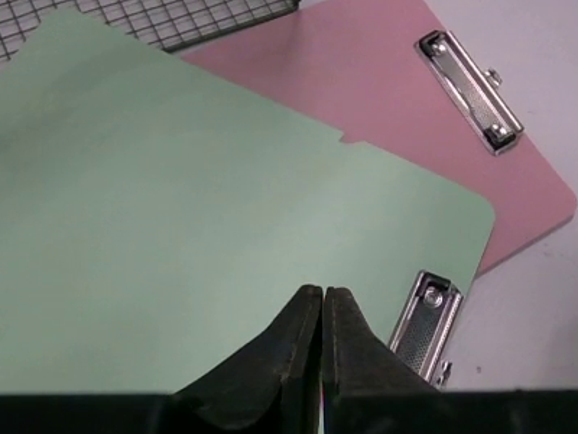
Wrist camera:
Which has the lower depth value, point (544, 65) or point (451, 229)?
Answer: point (451, 229)
